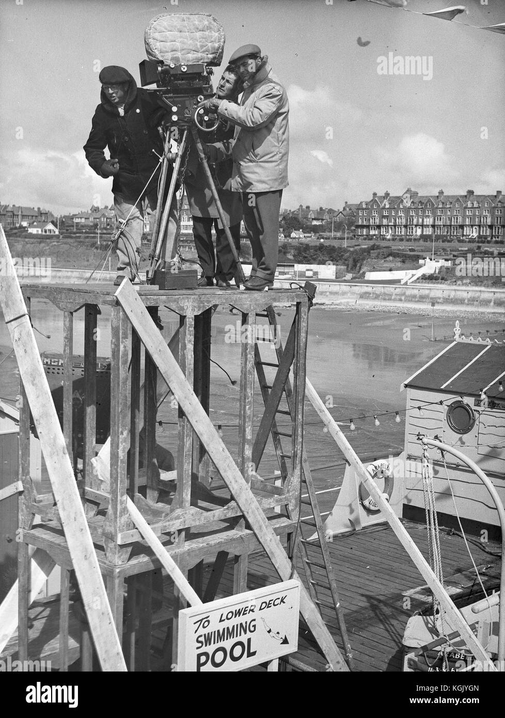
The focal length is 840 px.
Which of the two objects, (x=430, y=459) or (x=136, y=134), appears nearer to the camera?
(x=136, y=134)

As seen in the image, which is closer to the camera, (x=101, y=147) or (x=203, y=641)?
(x=203, y=641)

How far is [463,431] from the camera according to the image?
20.2 m

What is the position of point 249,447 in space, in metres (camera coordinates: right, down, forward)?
(-0.03, 0.91, 8.70)

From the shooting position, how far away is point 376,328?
6788 centimetres

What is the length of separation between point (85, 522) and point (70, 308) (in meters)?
2.12

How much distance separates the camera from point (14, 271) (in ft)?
23.4

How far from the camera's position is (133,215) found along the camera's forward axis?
9.59m

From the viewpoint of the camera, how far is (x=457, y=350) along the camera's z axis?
22250 millimetres

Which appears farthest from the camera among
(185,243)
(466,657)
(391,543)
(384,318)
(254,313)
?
(384,318)

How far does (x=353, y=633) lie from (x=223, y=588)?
231cm

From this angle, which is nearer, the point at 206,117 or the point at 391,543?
the point at 206,117

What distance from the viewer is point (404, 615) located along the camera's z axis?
41.1ft

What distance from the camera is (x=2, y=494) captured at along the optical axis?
855cm

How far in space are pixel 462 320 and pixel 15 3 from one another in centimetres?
6157

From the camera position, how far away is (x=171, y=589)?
12422mm

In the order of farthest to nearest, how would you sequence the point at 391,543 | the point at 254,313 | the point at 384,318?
the point at 384,318 → the point at 391,543 → the point at 254,313

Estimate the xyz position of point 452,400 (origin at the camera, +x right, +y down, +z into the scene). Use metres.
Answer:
(4.86, 1.01, 20.44)

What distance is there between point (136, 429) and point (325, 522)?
948 cm

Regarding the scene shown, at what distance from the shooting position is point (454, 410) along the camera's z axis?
2039 centimetres

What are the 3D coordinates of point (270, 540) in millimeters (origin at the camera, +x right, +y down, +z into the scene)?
(181, 1791, 8305)

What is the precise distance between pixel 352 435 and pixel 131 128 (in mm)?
26759

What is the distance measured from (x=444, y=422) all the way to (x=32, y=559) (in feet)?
46.1
